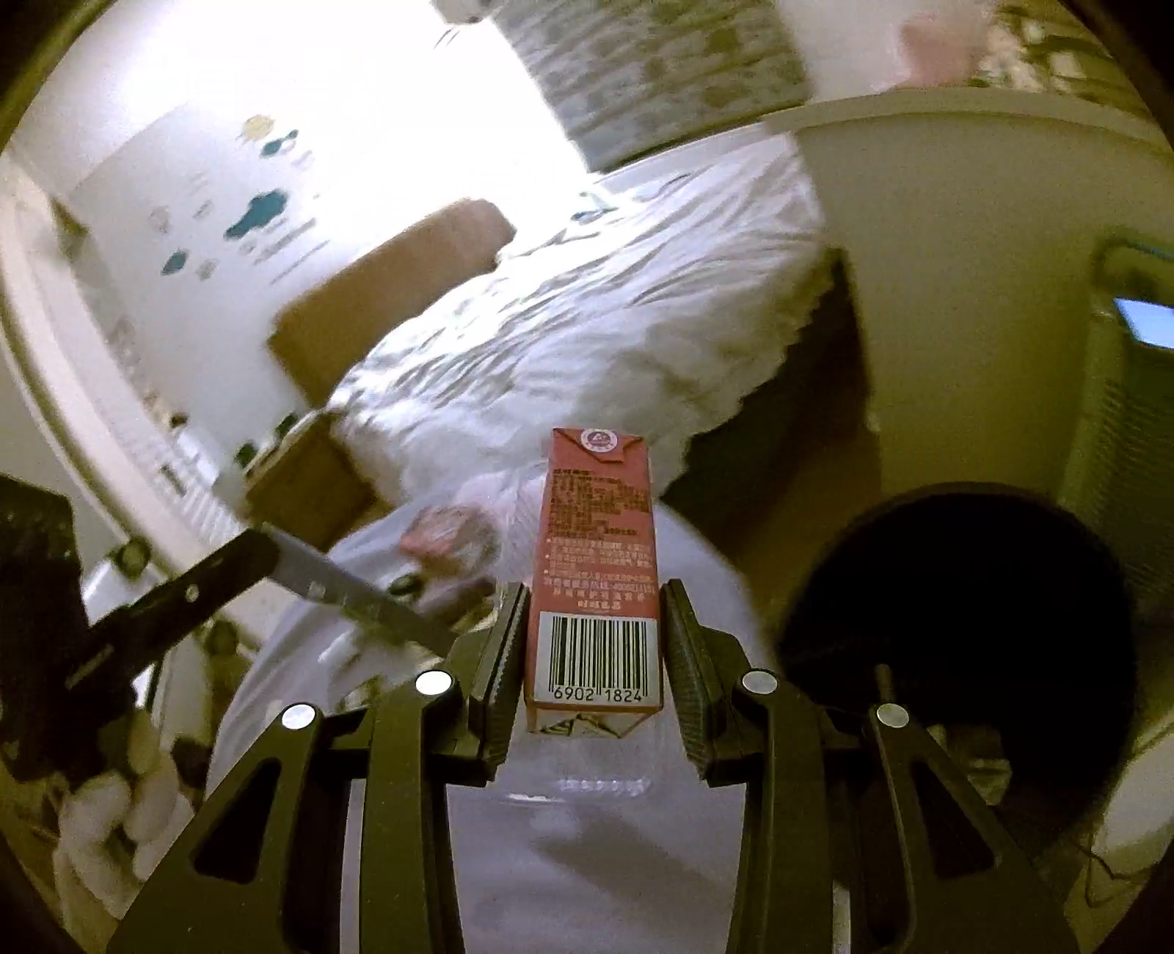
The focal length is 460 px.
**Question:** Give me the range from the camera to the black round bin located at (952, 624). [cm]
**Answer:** 29.5 cm.

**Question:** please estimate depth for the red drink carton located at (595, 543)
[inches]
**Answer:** 4.8 in.

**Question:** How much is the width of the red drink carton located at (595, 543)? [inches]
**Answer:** 1.3 in.

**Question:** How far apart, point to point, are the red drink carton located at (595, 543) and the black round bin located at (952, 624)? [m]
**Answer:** 0.380 m.

